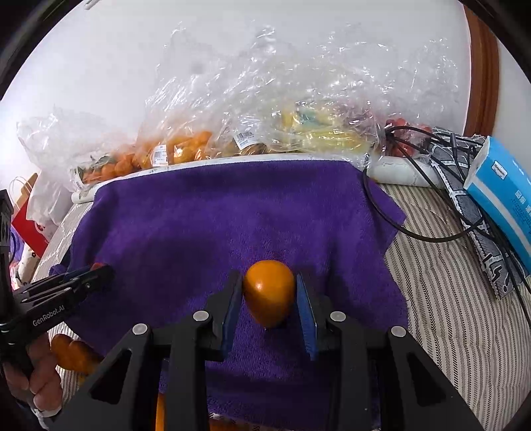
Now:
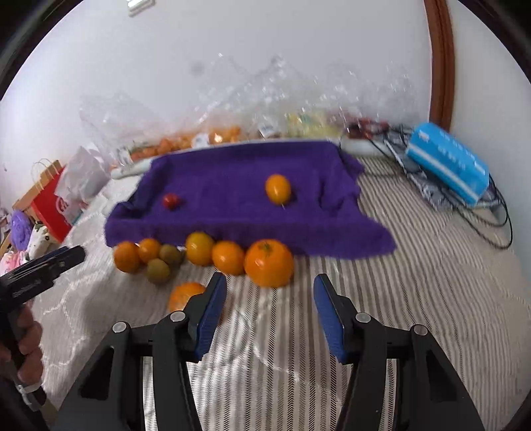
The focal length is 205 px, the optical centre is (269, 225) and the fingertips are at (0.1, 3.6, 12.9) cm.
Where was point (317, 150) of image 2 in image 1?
[325, 180]
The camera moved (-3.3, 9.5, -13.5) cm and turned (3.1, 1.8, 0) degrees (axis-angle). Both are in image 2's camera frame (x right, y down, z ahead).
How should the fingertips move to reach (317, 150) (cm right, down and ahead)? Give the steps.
In image 1: (325, 180)
Lens distortion: too large to triangulate
Depth ~ 32.5 cm
Right of the camera ~ 8.1 cm
Down from the camera ~ -12.8 cm
Offset = (right, down, depth) - fingertips = (8.1, -12.8, 32.5) - (0.1, 3.6, 12.9) = (8.0, -16.4, 19.6) cm
Between the fingers? no
